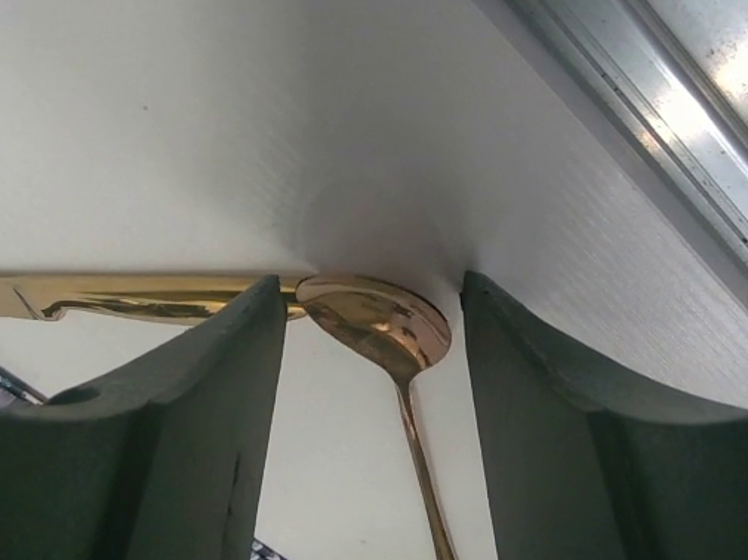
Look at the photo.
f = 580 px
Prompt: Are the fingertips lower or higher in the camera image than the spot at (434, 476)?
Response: higher

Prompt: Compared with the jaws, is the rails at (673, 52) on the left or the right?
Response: right

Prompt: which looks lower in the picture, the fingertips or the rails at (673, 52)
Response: the fingertips

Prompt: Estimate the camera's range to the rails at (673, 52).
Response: approx. 0.126 metres

